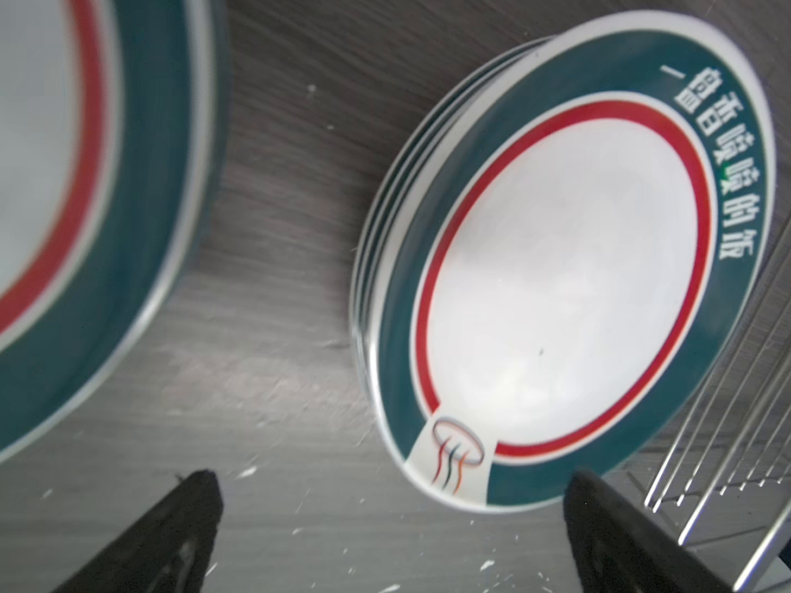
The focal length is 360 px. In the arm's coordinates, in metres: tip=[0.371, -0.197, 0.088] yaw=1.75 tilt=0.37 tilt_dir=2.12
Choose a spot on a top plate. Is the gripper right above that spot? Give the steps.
Top plate: at (575, 240)
Where the gripper would land: (325, 352)
Gap right in the picture ≈ 0.094 m
Gap up in the picture ≈ 0.047 m
Picture right, in the arm's axes = (cos(yaw), sin(yaw)) = (cos(1.75), sin(1.75)) = (-0.178, 0.984)
Picture up, in the arm's axes = (-sin(yaw), cos(yaw)) = (-0.984, -0.178)
Move = gap right · picture right + gap up · picture up = 0.094 · (-0.178, 0.984) + 0.047 · (-0.984, -0.178) = (-0.063, 0.084) m
Goal = tip + move = (0.371, -0.197) + (-0.063, 0.084) = (0.308, -0.113) m
Length of the move = √((-0.063)² + 0.084²) = 0.105 m
Lined up (within 0.02 m)? 0.105 ≥ 0.02, so no
